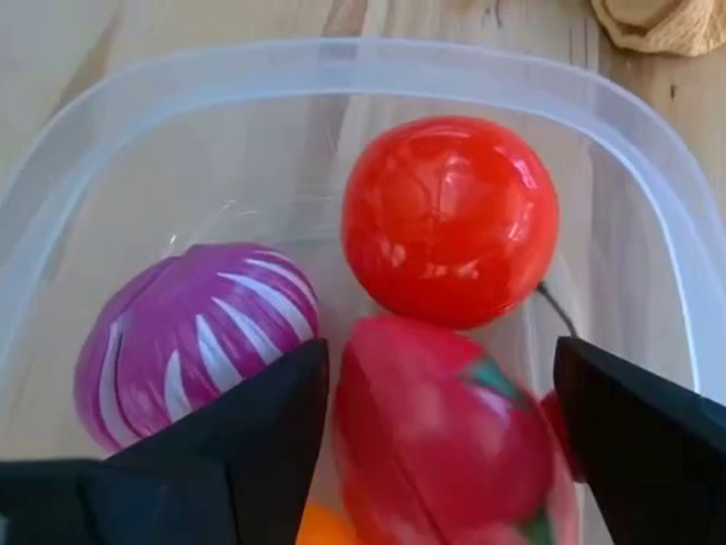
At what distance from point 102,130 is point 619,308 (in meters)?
0.19

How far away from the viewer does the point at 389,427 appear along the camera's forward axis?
0.286ft

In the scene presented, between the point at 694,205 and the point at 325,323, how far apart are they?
12.3 centimetres

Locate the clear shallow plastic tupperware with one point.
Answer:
[693, 326]

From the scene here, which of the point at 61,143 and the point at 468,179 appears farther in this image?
the point at 61,143

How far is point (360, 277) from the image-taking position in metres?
0.12

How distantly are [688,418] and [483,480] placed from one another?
0.108 feet

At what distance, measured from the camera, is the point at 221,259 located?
0.12m

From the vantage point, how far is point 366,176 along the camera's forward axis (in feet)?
0.36

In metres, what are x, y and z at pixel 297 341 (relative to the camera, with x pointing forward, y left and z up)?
(0.109, 0.014, -0.015)

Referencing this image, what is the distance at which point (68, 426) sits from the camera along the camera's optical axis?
15.7 centimetres

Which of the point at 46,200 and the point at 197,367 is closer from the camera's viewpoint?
the point at 197,367

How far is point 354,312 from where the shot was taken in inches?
6.07

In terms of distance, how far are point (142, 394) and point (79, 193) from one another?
4.47 inches

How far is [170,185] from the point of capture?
17.9 cm

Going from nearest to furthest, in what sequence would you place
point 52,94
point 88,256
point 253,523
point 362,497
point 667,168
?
point 253,523 → point 362,497 → point 667,168 → point 88,256 → point 52,94

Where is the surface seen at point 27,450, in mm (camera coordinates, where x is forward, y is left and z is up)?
(157, 102, -54)

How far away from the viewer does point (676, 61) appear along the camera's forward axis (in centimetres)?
16.7
